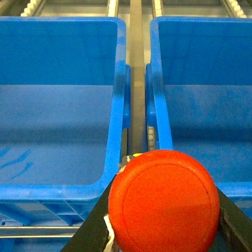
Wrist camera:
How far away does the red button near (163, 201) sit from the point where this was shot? I'd say 7 cm.
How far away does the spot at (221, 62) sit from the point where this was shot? I'd say 44 cm.
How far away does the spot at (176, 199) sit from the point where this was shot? I'd say 7 cm.
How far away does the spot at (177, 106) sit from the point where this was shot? I'd say 46 cm.
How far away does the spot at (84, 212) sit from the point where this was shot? I'd say 25 cm.
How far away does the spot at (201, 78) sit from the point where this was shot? I'd say 47 cm.
